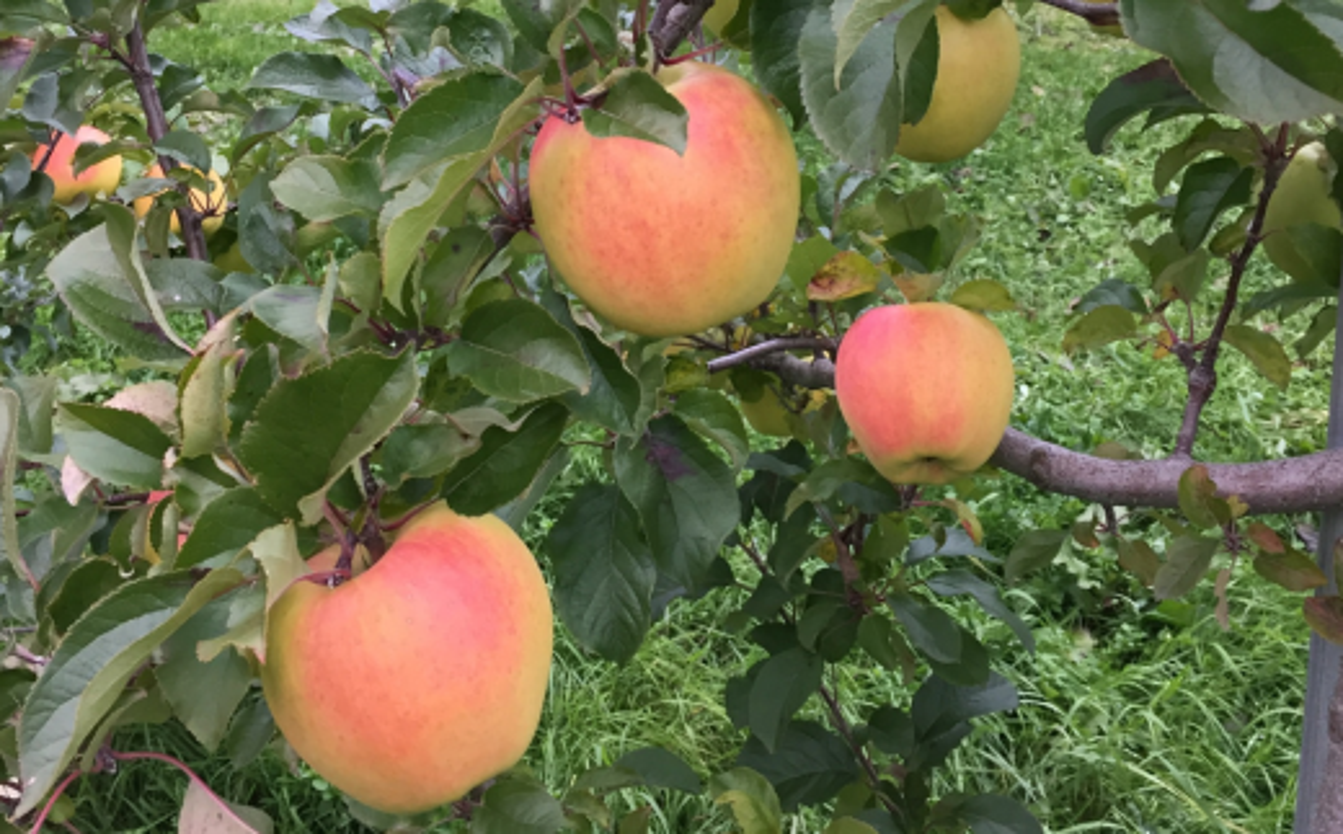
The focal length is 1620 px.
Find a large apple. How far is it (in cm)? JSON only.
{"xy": [414, 664], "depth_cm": 47.3}
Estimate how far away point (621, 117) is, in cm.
46.8
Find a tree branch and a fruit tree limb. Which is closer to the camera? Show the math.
Tree branch: pixel (1230, 300), depth ≈ 69.8 cm
Fruit tree limb: pixel (158, 132), depth ≈ 83.1 cm
Depths: 69.8 < 83.1
Answer: tree branch
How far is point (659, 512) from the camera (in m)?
0.605
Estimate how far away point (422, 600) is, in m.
0.475
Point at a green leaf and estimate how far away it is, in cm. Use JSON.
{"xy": [102, 670], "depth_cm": 42.7}
